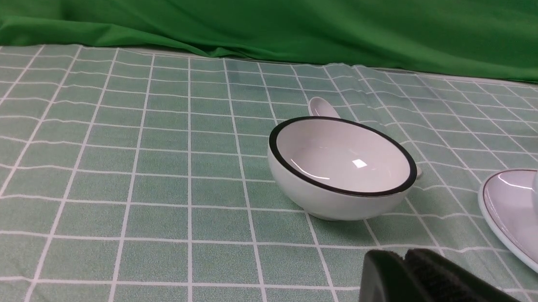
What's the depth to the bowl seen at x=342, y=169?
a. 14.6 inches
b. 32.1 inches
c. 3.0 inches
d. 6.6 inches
a.
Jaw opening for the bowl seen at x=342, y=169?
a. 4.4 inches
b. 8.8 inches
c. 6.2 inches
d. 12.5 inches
a.
